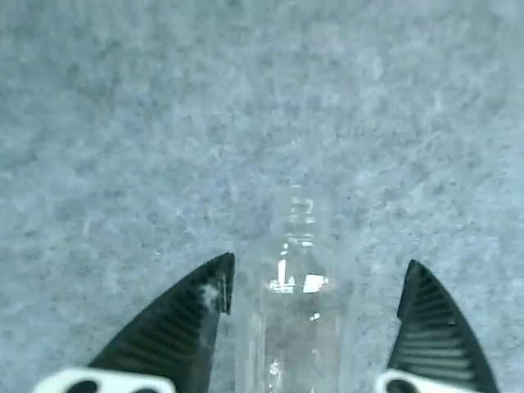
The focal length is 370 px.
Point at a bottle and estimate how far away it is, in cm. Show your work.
Location: (290, 339)
Edges: (248, 286), (352, 300)
Size in pixels = sqrt((352 - 248)^2 + (300 - 286)^2) = 105 px
Physical size ≈ 4.3 cm
Depth = focal length * physical size / size in pixels = 370 * 4.3 / 105 = 15.2 cm
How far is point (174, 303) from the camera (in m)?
0.099
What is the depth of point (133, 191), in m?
0.136
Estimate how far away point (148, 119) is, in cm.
12.9
